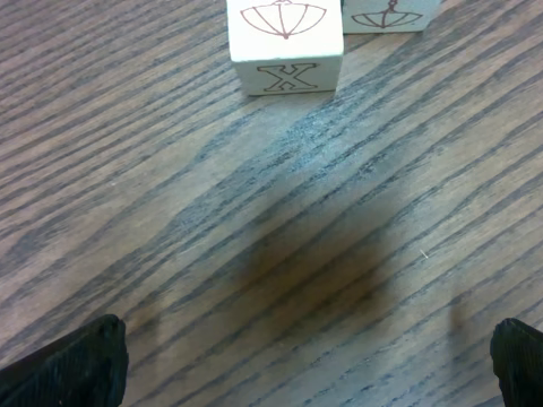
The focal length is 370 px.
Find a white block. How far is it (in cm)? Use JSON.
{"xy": [285, 45], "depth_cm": 9.4}
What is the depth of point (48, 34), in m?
0.122
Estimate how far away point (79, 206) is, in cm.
12.0
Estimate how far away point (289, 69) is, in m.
0.102
